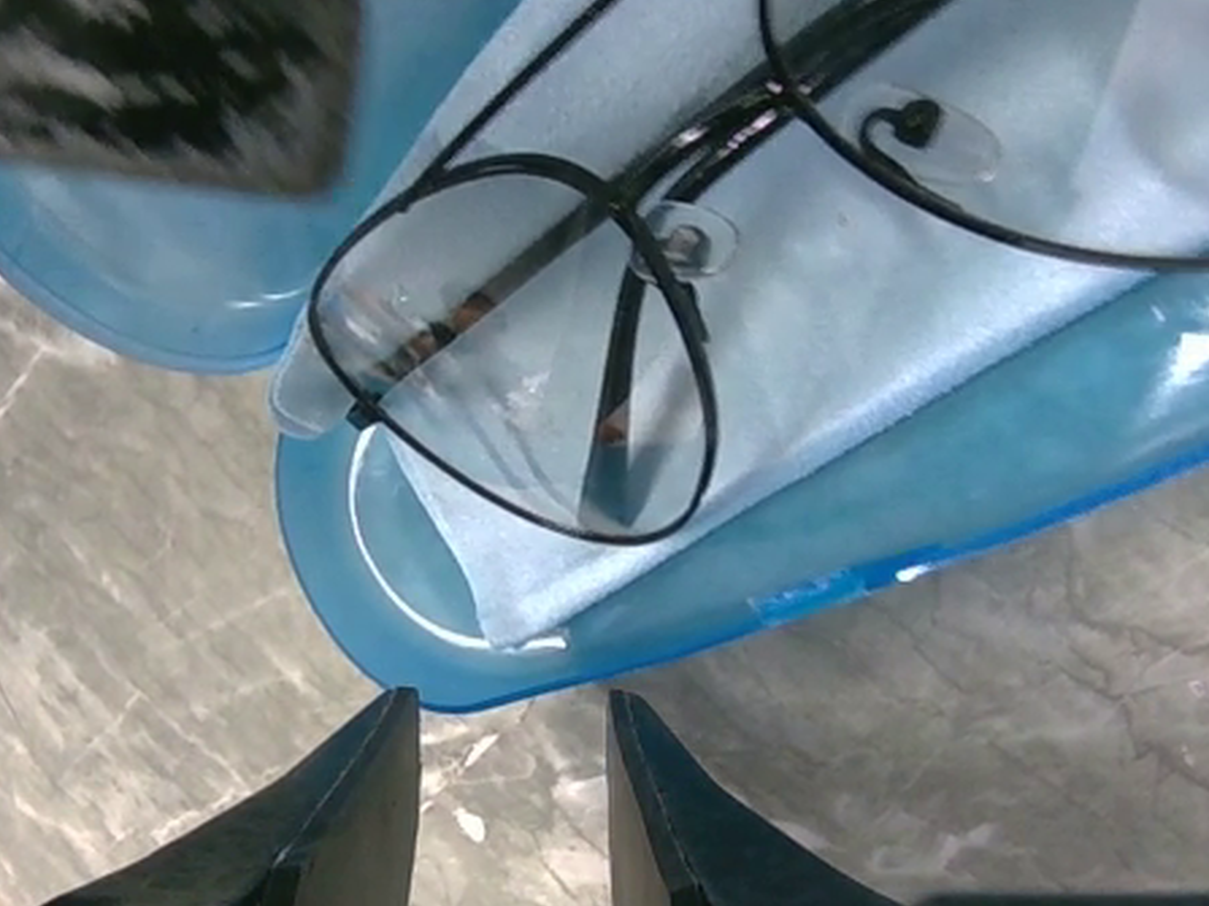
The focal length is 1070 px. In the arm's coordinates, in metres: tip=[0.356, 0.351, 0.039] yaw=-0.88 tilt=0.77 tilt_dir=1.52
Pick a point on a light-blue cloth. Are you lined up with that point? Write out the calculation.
Light-blue cloth: at (856, 306)
Spot straight below the gripper: (559, 685)
Gap right in the picture ≈ 0.040 m
Gap up in the picture ≈ 0.058 m
Picture right, in the arm's axes = (cos(yaw), sin(yaw)) = (cos(-0.88), sin(-0.88)) = (0.637, -0.771)
Picture up, in the arm's axes = (-sin(yaw), cos(yaw)) = (0.771, 0.637)
Move = gap right × picture right + gap up × picture up = 0.040 × (0.637, -0.771) + 0.058 × (0.771, 0.637) = (0.070, 0.006) m
Goal = tip + move = (0.356, 0.351) + (0.070, 0.006) = (0.426, 0.357) m
Length of the move = √(0.070² + 0.006²) = 0.070 m
Lined up (within 0.02 m)? 0.070 ≥ 0.02, so no
